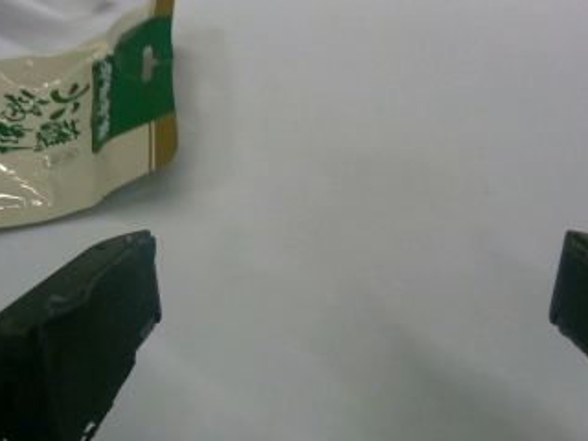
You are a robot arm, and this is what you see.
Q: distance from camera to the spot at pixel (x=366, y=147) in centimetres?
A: 18.8
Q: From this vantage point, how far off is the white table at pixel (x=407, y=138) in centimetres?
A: 18.8
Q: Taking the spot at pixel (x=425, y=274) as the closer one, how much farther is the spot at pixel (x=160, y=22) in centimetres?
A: 5.7
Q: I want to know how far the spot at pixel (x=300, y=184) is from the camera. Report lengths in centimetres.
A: 18.2
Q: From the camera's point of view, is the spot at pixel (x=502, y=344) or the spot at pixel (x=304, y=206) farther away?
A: spot at pixel (x=304, y=206)
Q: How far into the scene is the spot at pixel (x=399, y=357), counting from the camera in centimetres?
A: 13.8
